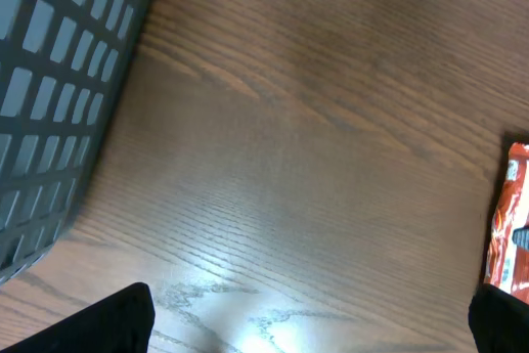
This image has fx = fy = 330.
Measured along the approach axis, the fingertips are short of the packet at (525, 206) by 0.212 m.
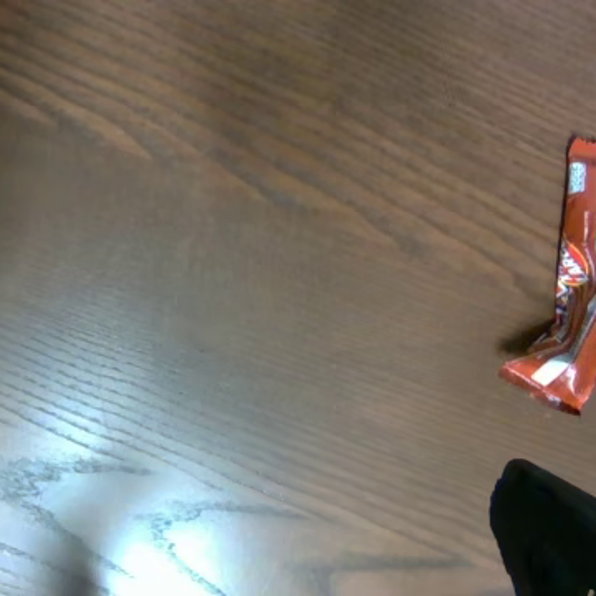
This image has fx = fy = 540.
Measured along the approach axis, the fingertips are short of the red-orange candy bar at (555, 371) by 0.197 m.
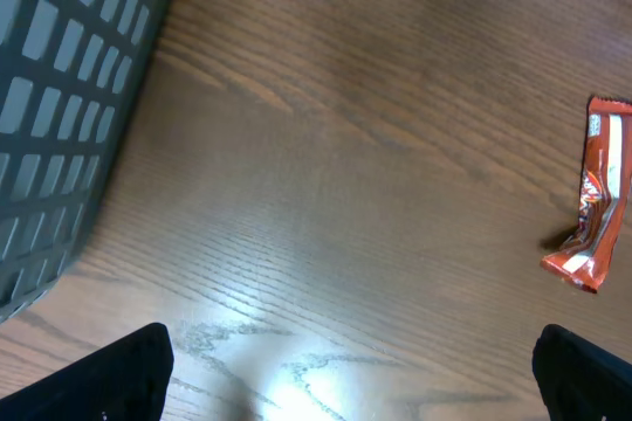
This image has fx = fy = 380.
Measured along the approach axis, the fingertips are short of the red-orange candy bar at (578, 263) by 0.196 m.
